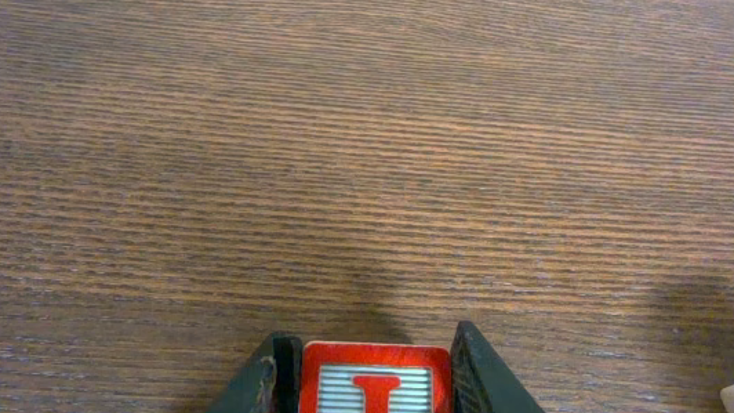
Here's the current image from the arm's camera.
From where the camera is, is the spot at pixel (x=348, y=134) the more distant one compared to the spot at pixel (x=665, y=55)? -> no
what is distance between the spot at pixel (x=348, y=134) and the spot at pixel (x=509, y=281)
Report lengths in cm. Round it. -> 7 cm
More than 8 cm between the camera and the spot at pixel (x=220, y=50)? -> yes
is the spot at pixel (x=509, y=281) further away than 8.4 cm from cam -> yes
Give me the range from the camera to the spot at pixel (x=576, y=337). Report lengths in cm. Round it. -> 13 cm
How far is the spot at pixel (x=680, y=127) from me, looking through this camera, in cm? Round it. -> 15 cm
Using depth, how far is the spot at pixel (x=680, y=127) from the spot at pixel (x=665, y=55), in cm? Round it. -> 3 cm
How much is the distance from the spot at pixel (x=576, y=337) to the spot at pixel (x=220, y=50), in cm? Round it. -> 14 cm
